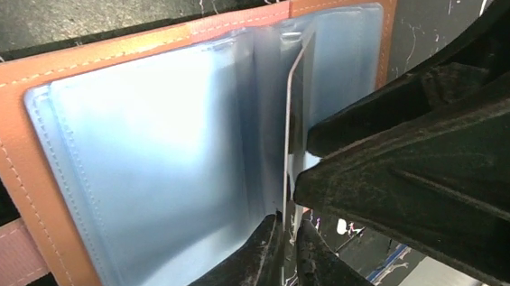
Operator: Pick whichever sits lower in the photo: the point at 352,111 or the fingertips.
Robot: The fingertips are lower in the photo.
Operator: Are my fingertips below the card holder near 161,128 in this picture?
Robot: Yes.
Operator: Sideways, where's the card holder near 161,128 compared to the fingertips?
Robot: Just about 39 millimeters to the left.
